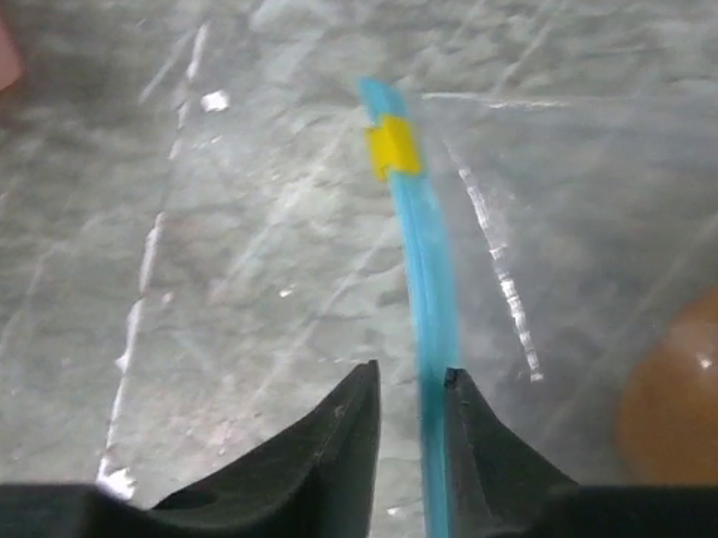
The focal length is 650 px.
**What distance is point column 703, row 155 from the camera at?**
18.0 cm

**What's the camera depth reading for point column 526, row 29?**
18.7 cm

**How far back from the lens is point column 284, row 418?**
20.3 cm

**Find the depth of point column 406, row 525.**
19.8 cm

